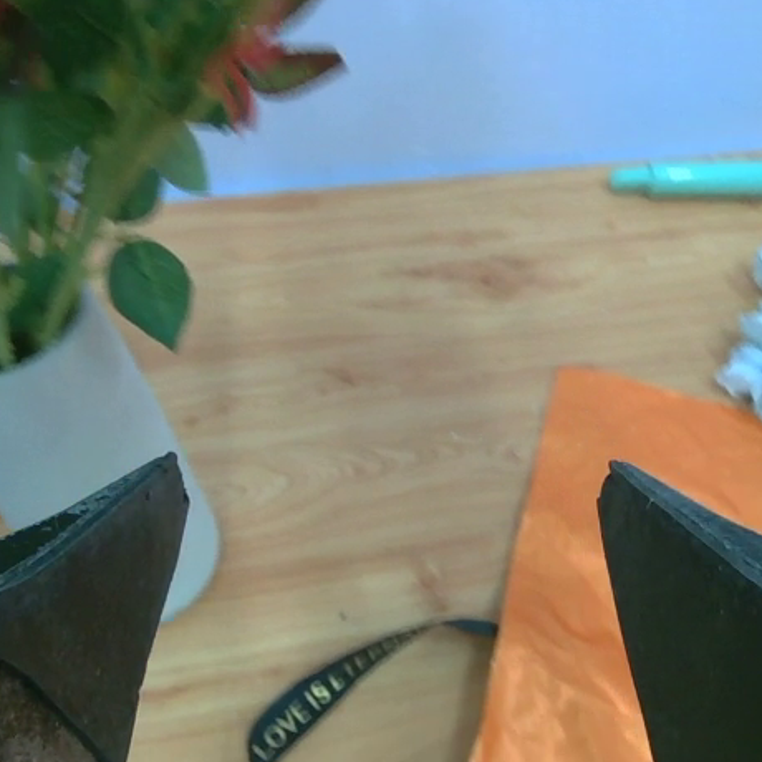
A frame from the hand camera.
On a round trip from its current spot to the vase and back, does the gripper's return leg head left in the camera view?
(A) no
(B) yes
(A) no

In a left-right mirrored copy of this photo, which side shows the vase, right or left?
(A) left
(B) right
(B) right

